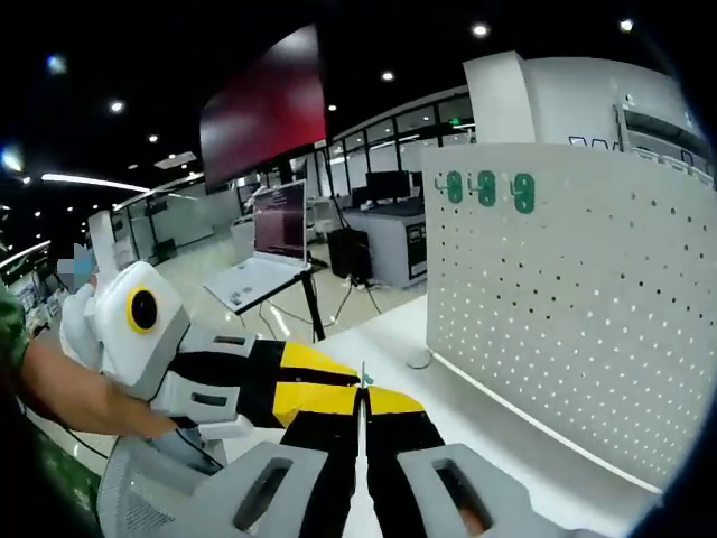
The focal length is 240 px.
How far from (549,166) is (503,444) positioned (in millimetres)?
358

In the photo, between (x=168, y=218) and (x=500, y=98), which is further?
(x=168, y=218)

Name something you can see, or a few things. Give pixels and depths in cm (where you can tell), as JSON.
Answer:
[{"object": "plate", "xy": [560, 304], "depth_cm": 19.6}, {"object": "stand", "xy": [314, 305], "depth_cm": 88.2}, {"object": "hook", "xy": [362, 377]}]

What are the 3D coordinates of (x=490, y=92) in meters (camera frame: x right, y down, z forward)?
(1.340, -1.937, 1.630)

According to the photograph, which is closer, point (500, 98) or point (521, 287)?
point (521, 287)

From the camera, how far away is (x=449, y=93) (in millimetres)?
2620

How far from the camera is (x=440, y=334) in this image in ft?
1.33

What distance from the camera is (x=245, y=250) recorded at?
12.023ft

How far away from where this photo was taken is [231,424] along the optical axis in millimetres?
94

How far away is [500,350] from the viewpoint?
290mm

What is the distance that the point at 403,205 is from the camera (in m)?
2.67

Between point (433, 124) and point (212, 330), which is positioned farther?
point (433, 124)

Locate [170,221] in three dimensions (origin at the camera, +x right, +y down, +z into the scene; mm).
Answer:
(-4857, -1427, 4449)

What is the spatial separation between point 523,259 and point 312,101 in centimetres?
48.5

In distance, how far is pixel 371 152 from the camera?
4.60 m

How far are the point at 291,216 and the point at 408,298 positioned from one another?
1.76 meters

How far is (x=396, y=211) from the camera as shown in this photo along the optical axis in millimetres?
2350

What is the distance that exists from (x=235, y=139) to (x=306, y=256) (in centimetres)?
42.4
